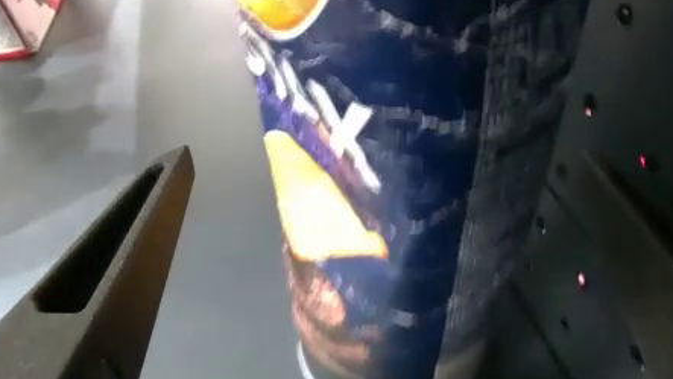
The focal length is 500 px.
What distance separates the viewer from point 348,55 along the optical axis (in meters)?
0.07

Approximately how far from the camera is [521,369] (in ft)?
0.58

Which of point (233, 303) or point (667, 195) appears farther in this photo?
point (233, 303)

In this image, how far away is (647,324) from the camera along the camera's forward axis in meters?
0.09

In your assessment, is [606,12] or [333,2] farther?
[606,12]

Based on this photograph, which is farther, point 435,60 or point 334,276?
point 334,276

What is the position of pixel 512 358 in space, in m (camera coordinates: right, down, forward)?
(0.065, 0.062, 0.181)

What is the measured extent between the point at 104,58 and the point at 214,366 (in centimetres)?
25.7

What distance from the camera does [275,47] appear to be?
79mm

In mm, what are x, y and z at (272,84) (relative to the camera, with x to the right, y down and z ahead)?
(-11, -19, 88)

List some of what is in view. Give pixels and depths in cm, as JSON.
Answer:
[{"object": "can", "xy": [385, 166], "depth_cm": 8.4}]

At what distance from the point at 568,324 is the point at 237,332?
12.8 centimetres

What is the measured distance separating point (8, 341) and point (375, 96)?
6.4cm

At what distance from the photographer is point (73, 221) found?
0.850ft

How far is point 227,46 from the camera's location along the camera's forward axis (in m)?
0.35

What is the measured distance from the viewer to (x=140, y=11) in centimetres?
40.2

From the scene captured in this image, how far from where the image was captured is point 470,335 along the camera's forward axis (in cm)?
12.5
